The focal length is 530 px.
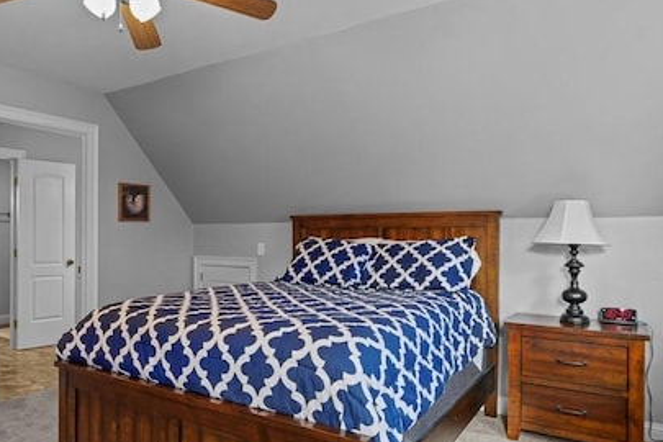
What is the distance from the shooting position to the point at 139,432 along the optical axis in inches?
85.7

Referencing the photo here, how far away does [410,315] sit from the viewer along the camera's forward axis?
248 centimetres

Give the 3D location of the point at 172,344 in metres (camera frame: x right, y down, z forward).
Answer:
(-0.65, 0.50, 2.10)

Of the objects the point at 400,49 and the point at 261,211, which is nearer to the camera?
the point at 400,49

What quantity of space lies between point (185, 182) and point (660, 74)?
143 inches

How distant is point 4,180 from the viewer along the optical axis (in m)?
6.16

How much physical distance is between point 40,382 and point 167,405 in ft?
8.58

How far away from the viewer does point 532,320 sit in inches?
132

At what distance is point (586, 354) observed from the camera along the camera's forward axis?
302cm

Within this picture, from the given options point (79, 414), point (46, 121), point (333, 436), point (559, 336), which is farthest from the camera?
point (46, 121)

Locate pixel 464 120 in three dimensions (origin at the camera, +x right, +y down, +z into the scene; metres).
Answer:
(0.81, -0.63, 3.41)

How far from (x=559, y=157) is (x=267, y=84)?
1900 mm

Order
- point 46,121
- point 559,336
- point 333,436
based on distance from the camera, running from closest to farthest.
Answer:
point 333,436 → point 559,336 → point 46,121

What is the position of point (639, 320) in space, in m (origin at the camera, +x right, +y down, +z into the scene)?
(1.78, 0.58, 3.35)

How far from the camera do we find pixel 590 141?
10.5 feet

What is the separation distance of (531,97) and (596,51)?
40 centimetres

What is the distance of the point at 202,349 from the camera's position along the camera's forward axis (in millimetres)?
2034

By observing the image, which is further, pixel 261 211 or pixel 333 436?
pixel 261 211

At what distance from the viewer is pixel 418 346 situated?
2.29 metres

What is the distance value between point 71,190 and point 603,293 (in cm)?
498

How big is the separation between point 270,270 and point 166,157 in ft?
4.59

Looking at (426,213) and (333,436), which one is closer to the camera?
(333,436)

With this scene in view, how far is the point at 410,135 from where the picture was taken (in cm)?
362
